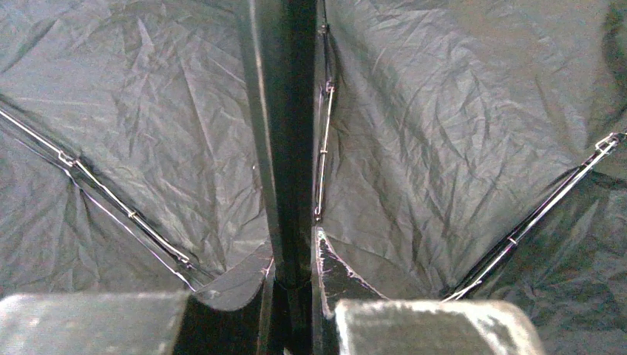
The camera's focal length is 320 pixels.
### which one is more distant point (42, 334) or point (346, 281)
Point (346, 281).

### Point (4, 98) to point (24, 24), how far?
9.1 cm.

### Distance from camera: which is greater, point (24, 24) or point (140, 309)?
Point (24, 24).

